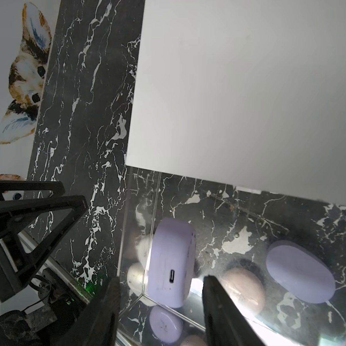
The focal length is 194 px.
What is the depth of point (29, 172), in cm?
45.1
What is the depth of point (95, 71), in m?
0.35
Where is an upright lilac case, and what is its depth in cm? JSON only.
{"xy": [170, 263], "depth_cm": 16.8}
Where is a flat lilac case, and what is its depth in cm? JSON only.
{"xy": [300, 271], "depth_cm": 18.8}
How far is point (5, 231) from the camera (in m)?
0.14
